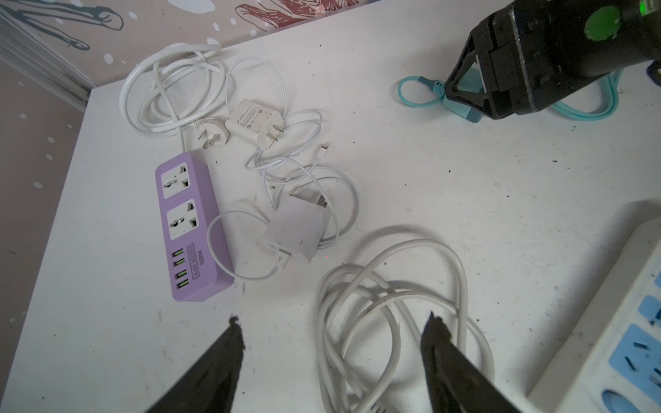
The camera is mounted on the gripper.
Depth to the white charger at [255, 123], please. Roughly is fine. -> 11 inches
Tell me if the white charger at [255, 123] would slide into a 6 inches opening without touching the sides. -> Yes
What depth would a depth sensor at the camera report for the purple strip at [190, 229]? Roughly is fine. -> 10 inches
